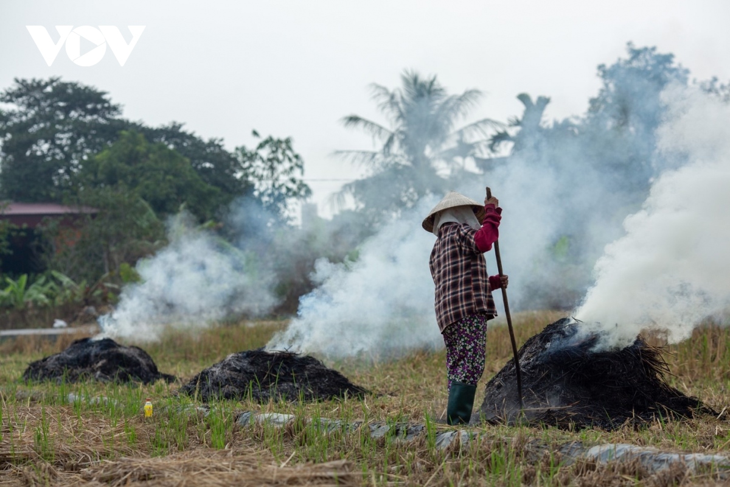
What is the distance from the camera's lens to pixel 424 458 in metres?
4.23

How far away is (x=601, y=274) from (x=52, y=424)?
4508mm

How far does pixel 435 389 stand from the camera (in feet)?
24.8

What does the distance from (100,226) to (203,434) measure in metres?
19.0

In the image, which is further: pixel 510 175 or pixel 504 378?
pixel 510 175

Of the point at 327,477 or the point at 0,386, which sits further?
the point at 0,386

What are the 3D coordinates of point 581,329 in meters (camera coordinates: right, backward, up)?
(1.75, -5.77, -0.69)

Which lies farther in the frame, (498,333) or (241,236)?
(241,236)

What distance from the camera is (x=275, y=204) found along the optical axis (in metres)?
26.7

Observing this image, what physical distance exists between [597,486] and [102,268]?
72.3 ft

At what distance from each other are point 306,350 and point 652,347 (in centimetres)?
534

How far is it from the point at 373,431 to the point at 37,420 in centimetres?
272

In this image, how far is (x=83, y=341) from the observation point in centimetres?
1068

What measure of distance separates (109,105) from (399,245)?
28.1 meters

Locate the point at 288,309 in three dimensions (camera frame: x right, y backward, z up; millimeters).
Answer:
(-2089, -19594, -1806)

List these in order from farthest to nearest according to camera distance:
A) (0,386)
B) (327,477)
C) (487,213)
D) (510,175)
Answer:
(510,175)
(0,386)
(487,213)
(327,477)

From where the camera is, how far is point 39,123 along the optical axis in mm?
33844

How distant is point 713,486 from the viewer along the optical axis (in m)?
3.23

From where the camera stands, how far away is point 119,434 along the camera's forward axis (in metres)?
5.03

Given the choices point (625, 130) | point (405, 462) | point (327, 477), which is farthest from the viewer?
point (625, 130)

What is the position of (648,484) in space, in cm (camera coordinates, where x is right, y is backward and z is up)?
(138, -348, -117)

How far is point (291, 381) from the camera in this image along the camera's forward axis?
7.39 metres

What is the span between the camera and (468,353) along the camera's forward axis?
17.1ft
